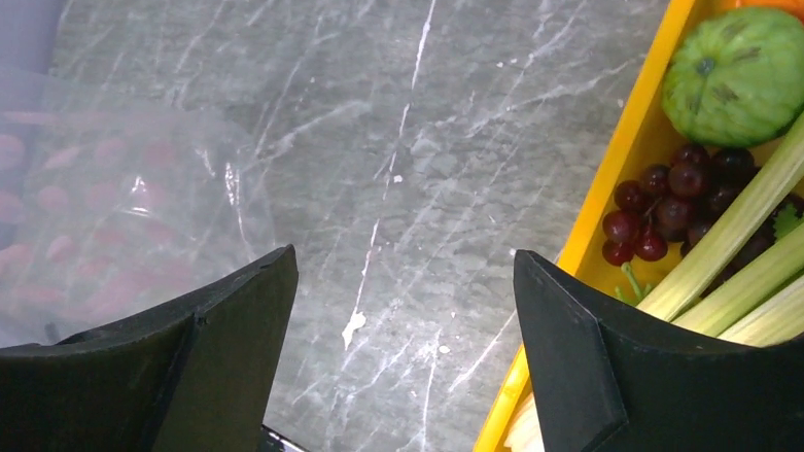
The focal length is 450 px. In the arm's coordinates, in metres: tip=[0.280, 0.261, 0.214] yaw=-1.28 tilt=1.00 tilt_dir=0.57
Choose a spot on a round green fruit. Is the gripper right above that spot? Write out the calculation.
Round green fruit: pixel (740, 80)
Where the gripper would land: (522, 246)
Error right in the image ≈ 0.123 m
Error up in the image ≈ 0.082 m
Image right, in the arm's axes = (cos(yaw), sin(yaw)) = (cos(-1.28), sin(-1.28)) = (0.287, -0.958)
Image up, in the arm's axes = (-sin(yaw), cos(yaw)) = (0.958, 0.287)
Move = error right * image right + error up * image up = 0.123 * (0.287, -0.958) + 0.082 * (0.958, 0.287) = (0.114, -0.094) m
Target = tip + move = (0.280, 0.261) + (0.114, -0.094) = (0.394, 0.167) m
Length of the move = sqrt(0.114^2 + (-0.094)^2) = 0.148 m
Lined up (within 0.02 m)? 0.148 >= 0.02, so no
